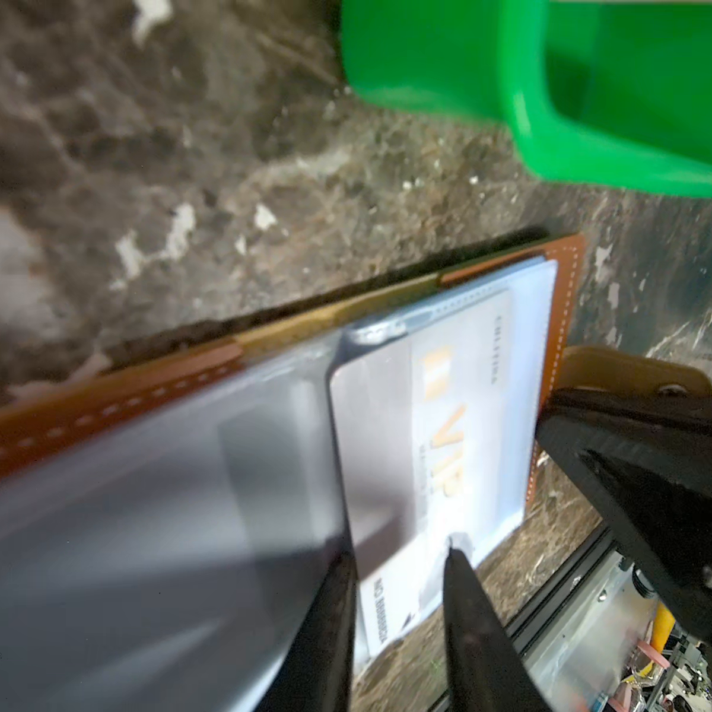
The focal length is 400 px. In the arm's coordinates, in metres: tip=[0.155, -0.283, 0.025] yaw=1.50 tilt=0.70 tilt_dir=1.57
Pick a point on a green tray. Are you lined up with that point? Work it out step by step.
Green tray: pixel (606, 60)
Where the gripper would land if lowered straight down: (379, 561)
Error right in the picture ≈ 0.076 m
Error up in the picture ≈ 0.106 m
Picture right, in the arm's axes = (cos(yaw), sin(yaw)) = (cos(1.50), sin(1.50)) = (0.071, 0.997)
Picture up, in the arm's axes = (-sin(yaw), cos(yaw)) = (-0.997, 0.071)
Move = error right × picture right + error up × picture up = 0.076 × (0.071, 0.997) + 0.106 × (-0.997, 0.071) = (-0.100, 0.083) m
Target = tip + move = (0.155, -0.283) + (-0.100, 0.083) = (0.055, -0.200) m
Distance to move = √((-0.100)² + 0.083²) = 0.130 m
Lined up (within 0.02 m)? 0.130 ≥ 0.02, so no
